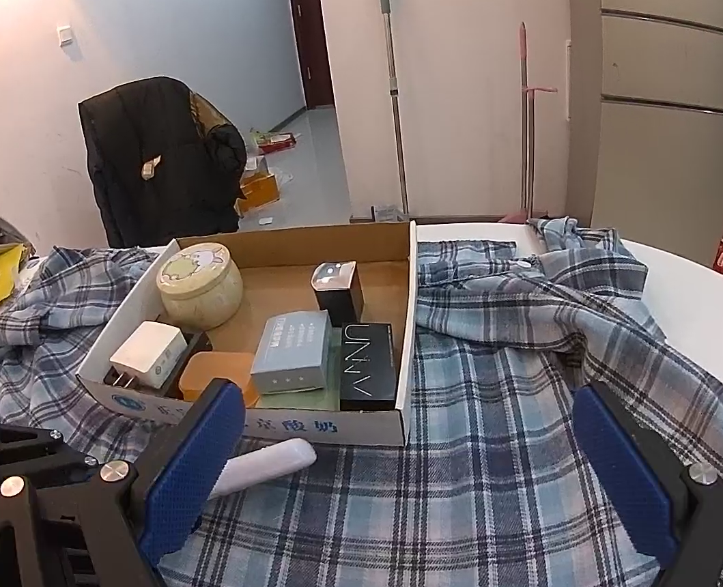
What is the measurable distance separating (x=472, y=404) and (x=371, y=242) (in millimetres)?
170

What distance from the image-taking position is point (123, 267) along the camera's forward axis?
0.416 meters

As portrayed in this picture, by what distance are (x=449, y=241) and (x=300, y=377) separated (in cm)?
21.4

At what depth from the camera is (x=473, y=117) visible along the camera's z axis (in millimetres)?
1483

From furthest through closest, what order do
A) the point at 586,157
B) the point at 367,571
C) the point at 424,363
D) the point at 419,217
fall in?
the point at 419,217, the point at 586,157, the point at 424,363, the point at 367,571

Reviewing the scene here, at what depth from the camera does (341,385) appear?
24.3 centimetres

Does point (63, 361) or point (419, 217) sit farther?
point (419, 217)

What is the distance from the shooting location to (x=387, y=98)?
153.2 cm

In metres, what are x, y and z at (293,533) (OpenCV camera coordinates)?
(-0.039, 0.129, 0.198)

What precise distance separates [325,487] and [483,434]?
0.311 feet

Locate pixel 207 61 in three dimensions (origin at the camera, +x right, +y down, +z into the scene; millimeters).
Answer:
(-1152, -1624, 2538)

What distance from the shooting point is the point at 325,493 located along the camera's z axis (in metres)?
0.216

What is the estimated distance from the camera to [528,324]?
0.880ft

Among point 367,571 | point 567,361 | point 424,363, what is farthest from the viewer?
point 424,363

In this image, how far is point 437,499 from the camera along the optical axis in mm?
202

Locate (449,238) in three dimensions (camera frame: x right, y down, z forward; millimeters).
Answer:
(87, -54, 409)

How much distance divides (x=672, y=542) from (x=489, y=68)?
162.5 cm

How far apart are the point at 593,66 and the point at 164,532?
1334 millimetres

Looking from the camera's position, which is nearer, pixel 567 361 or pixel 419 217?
pixel 567 361

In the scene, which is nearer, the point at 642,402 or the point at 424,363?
the point at 642,402

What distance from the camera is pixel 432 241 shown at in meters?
0.409

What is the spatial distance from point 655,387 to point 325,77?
14.626ft

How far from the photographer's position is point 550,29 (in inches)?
46.92
